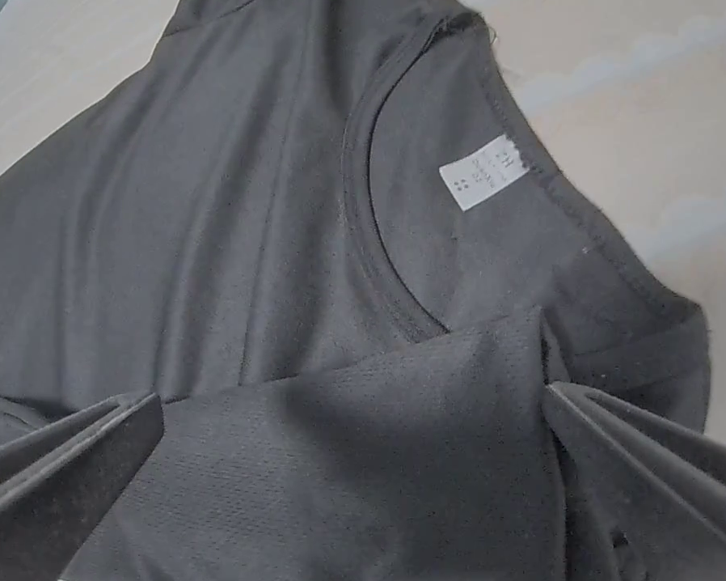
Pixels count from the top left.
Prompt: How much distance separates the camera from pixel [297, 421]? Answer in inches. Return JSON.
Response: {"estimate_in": 5.4}

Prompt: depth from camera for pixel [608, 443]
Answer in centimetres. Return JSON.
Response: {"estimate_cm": 7.6}

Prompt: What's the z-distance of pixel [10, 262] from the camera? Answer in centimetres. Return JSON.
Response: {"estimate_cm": 26.3}

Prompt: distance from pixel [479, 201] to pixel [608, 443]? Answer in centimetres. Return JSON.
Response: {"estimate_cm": 10.2}

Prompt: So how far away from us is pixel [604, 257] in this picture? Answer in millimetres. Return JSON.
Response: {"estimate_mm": 133}

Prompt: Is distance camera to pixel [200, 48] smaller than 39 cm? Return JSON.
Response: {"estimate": true}

